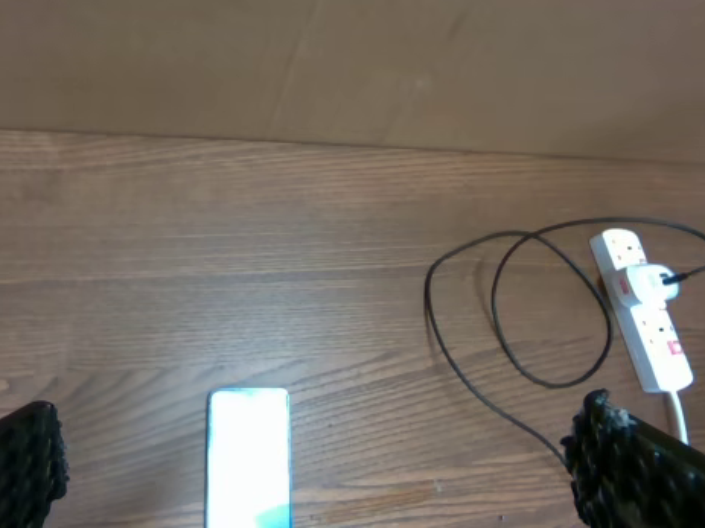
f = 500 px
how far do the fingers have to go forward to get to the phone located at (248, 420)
27.4 centimeters

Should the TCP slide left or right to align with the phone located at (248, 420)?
Left

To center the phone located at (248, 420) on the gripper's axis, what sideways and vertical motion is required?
5.0 centimeters left, then 26.8 centimeters down

